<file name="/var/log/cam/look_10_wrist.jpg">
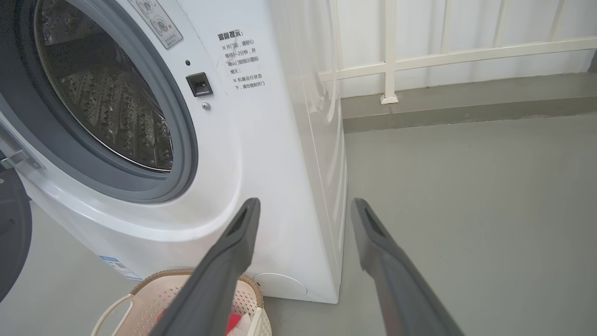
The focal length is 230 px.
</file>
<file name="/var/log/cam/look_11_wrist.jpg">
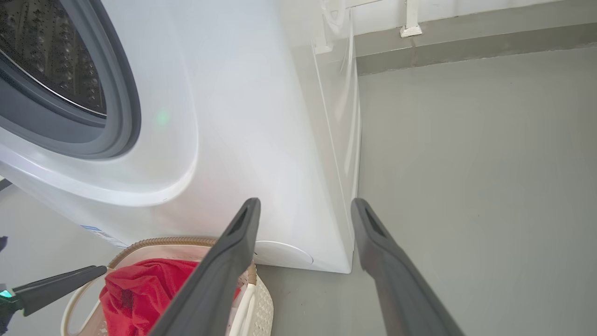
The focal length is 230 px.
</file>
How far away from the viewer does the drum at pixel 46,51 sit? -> 43.2 cm
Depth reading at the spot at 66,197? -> 39.7 cm
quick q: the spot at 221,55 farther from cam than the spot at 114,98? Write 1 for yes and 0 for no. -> 0
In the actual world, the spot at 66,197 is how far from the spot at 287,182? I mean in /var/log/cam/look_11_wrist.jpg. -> 43.8 cm
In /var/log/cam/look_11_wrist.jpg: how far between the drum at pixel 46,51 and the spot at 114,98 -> 44.3 cm
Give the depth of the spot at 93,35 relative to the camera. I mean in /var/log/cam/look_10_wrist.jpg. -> 53.5 cm
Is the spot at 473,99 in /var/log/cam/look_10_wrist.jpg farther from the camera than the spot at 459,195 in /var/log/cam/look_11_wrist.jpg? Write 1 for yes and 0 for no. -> 1
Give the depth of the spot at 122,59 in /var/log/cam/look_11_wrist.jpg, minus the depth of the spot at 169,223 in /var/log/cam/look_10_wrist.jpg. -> -25.3 cm
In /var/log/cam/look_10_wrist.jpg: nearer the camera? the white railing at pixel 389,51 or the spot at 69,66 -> the spot at 69,66
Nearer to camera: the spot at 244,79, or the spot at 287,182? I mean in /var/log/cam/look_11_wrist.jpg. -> the spot at 244,79
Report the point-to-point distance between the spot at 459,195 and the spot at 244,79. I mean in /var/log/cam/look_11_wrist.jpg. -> 51.0 cm
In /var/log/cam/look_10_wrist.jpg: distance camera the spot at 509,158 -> 75.0 cm
